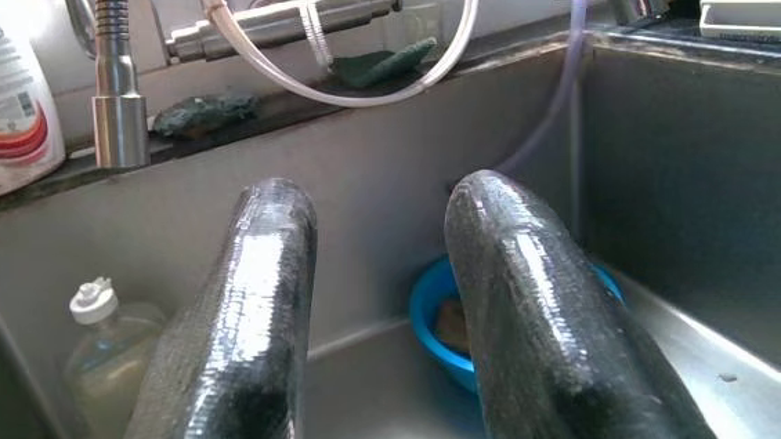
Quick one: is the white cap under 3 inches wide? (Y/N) Y
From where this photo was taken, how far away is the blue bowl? 18.6 inches
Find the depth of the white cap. 13.7 inches
